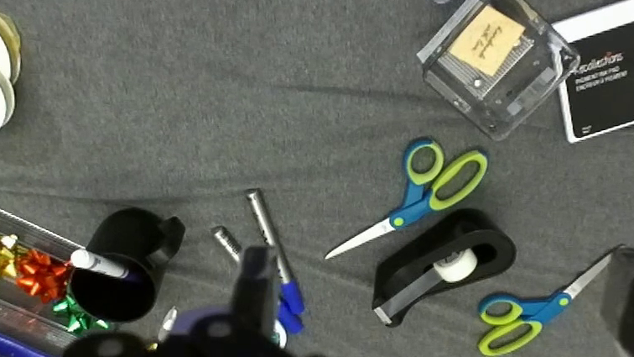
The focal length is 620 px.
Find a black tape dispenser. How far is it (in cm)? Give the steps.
Pixel: (463, 251)
Opposite edges: (373, 295), (500, 230)
Span in pixels = sqrt((500 - 373)^2 + (295 - 230)^2) = 143 px
Physical span ≈ 15.4 cm
Distance = focal length * physical span / span in pixels = 620 * 15.4 / 143 = 66.8 cm
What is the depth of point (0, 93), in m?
0.56
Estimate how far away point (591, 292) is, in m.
0.75
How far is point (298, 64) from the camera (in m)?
0.60
